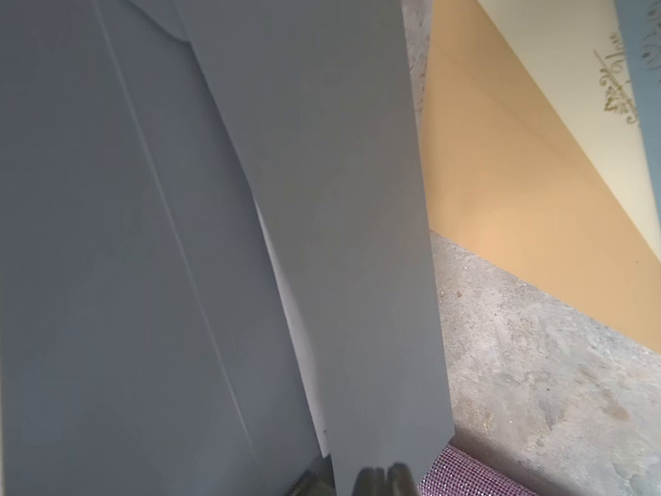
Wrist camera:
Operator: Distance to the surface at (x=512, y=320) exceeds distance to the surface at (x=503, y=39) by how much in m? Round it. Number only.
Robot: 0.06
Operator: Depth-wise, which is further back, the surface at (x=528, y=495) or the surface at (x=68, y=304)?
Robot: surface at (x=528, y=495)
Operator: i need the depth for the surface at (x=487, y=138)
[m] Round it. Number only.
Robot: 0.19
